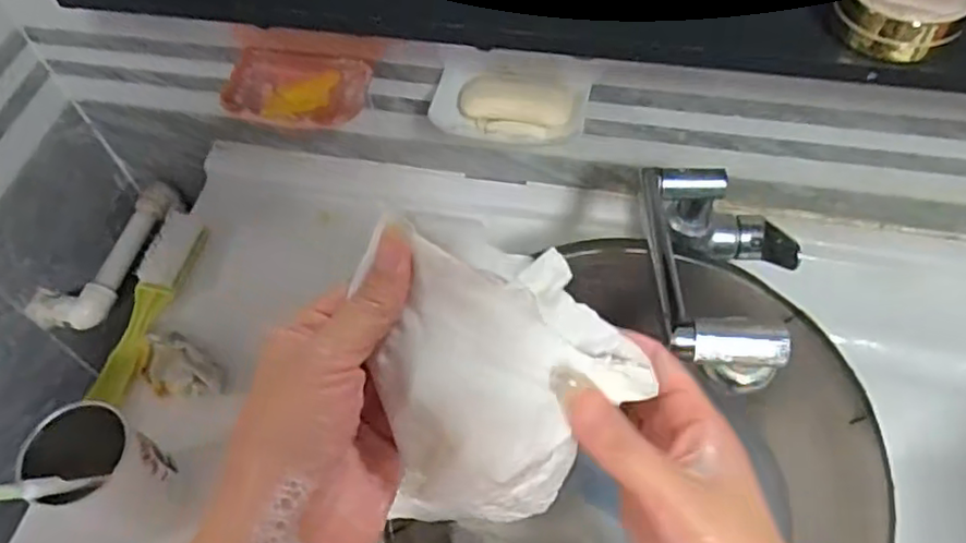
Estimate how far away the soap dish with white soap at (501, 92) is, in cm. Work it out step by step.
Edges: (434, 90), (586, 106)
Real size ≈ 12.8 cm
Size in the image = √((586 - 434)² + (106 - 90)²) = 153 px
Focal length ≈ 700 px
Depth = focal length · real size / size in the image = 700 · 12.8 / 153 = 58.6 cm
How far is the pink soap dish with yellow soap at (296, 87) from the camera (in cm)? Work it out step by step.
Edges: (224, 85), (365, 101)
Real size ≈ 12.8 cm
Size in the image = √((365 - 224)² + (101 - 85)²) = 142 px
Depth = focal length · real size / size in the image = 700 · 12.8 / 142 = 63.1 cm
